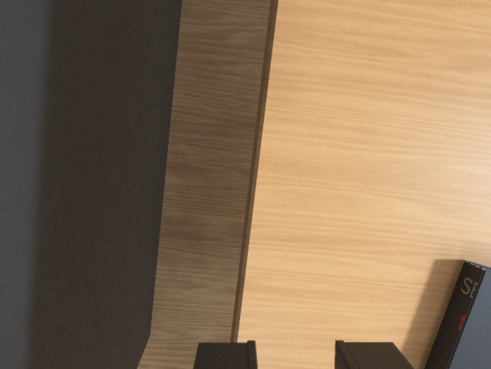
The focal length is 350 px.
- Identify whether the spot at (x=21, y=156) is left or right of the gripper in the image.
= left
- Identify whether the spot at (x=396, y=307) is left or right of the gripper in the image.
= right
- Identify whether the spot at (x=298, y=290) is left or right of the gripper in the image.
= right
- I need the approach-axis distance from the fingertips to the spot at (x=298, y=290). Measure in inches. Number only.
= 4.0
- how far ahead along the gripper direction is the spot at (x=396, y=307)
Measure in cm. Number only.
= 10.5
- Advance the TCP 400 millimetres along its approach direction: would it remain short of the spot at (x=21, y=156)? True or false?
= false
